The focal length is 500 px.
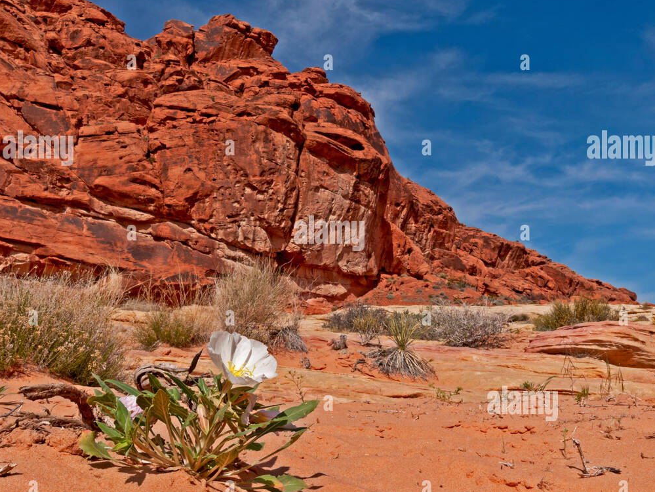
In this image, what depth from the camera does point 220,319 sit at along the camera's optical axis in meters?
8.15

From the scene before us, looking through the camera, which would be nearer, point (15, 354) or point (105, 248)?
point (15, 354)

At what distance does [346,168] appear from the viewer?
23203mm

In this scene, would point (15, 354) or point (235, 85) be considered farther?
point (235, 85)

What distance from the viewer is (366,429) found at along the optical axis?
383 centimetres

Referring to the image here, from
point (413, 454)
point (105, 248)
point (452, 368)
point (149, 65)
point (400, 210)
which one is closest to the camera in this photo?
point (413, 454)

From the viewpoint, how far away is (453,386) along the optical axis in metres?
6.42

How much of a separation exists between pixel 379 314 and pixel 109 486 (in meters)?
11.3

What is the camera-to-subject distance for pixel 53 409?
9.43 feet

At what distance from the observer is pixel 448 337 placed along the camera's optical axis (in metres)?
10.3

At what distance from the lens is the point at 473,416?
434 centimetres

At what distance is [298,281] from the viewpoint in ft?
71.9

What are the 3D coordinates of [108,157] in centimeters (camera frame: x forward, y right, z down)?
(1882, -819, -330)

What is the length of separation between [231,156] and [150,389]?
726 inches

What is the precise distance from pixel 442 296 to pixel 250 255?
10.2 metres

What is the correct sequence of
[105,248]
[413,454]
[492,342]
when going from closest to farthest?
[413,454]
[492,342]
[105,248]

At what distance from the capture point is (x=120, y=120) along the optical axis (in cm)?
2018

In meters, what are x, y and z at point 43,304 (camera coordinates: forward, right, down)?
(4.51, -2.57, 0.54)

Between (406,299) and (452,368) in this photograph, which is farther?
(406,299)

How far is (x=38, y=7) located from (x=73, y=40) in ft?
12.8

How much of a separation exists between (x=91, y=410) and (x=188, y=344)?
5593mm

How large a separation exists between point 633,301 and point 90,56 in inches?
2099

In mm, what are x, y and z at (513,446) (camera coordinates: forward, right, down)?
(3366, 1277, 1376)
